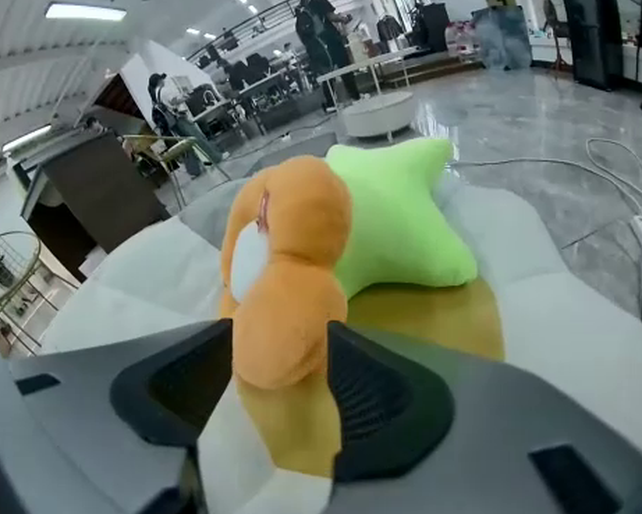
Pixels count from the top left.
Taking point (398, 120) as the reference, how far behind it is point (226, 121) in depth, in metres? 1.93
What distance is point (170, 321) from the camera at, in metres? 0.31
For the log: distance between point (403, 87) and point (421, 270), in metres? 3.05
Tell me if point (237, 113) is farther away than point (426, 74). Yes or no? Yes
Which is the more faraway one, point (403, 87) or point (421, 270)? point (403, 87)
